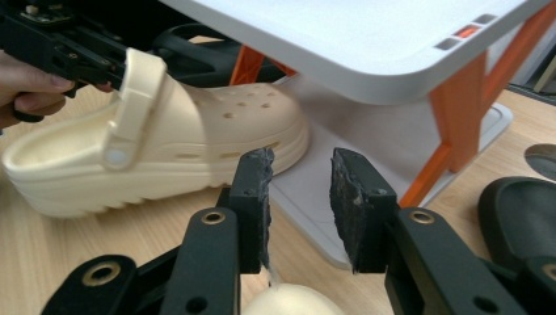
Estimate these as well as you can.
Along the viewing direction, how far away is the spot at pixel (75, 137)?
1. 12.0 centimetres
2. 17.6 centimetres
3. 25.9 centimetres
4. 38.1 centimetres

3. 25.9 centimetres

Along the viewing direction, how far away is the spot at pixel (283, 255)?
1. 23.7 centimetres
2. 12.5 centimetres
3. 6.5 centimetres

1. 23.7 centimetres

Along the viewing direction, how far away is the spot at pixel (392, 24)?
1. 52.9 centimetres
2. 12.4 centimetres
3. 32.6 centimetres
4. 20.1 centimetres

2. 12.4 centimetres

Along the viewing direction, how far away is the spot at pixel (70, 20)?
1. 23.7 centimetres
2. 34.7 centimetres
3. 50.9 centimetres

1. 23.7 centimetres

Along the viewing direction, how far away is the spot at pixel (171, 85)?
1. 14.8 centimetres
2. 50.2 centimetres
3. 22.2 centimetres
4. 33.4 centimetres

3. 22.2 centimetres

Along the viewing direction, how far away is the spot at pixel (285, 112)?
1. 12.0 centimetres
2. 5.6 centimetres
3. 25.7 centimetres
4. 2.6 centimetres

3. 25.7 centimetres

